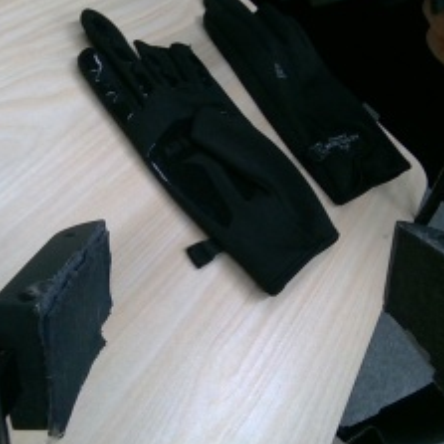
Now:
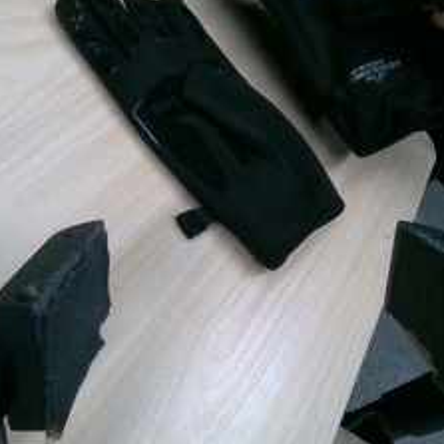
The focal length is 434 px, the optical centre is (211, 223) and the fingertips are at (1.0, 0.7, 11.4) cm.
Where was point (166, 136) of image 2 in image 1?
[176, 175]
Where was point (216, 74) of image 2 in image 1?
[220, 115]
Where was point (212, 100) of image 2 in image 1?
[217, 141]
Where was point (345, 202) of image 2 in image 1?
[339, 231]
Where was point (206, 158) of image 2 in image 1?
[212, 194]
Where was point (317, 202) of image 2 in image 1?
[313, 232]
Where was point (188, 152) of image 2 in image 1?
[196, 189]
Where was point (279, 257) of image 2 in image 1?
[279, 284]
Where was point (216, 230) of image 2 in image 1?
[222, 260]
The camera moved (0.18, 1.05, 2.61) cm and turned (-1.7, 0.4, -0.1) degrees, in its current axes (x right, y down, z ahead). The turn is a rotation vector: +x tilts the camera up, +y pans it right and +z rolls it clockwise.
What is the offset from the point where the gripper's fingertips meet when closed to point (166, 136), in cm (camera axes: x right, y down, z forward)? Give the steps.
Match in image 1: (176, 175)
Lens distortion: small
Corrected for the turn = (176, 175) rotated by (1.7, -0.4, 0.1) degrees = (173, 162)
Disparity in y = 162 - 136 = 26 px
Pixels from centre = 162 - 223 = -61 px
Depth = (focal length * move down - pixels from centre * move ahead) / disparity = (434 * 1.05 - (-61) * 2.61) / 26 = (455.7 - (-159.21)) / 26 = 614.91 / 26 = 23.7 cm
Right of the camera = (x - centre x) * depth / focal length = (166 - 211) * 23.7 / 434 = -2.5 cm
Down from the camera = (y - centre y) * depth / focal length = (136 - 223) * 23.7 / 434 = -4.8 cm
Offset = (right, down, depth) - fingertips = (-2.5, -4.8, 23.7) - (1.0, 0.7, 11.4) = (-3.5, -5.5, 12.3) cm
Between the fingers? no
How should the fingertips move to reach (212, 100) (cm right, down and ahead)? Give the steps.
Match in image 1: (217, 141)
Lens distortion: small
Corrected for the turn = (217, 141) rotated by (1.7, -0.4, 0.1) degrees = (214, 128)
Disparity in y = 128 - 100 = 28 px
Pixels from centre = 128 - 223 = -95 px
Depth = (focal length * move down - pixels from centre * move ahead) / disparity = (434 * 1.05 - (-95) * 2.61) / 28 = (455.7 - (-247.95)) / 28 = 703.65 / 28 = 25.1 cm
Right of the camera = (x - centre x) * depth / focal length = (212 - 211) * 25.1 / 434 = 0.1 cm
Down from the camera = (y - centre y) * depth / focal length = (100 - 223) * 25.1 / 434 = -7.1 cm
Offset = (right, down, depth) - fingertips = (0.1, -7.1, 25.1) - (1.0, 0.7, 11.4) = (-0.9, -7.8, 13.7) cm
Between the fingers? no
